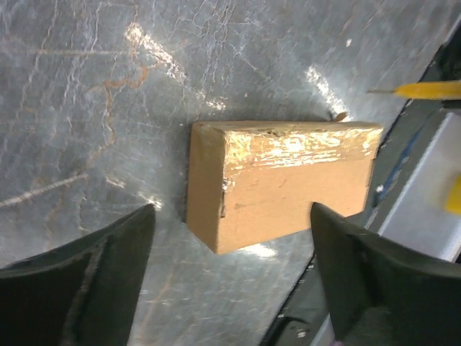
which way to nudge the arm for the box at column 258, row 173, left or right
right
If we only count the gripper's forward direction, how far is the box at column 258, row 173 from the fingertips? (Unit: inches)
2
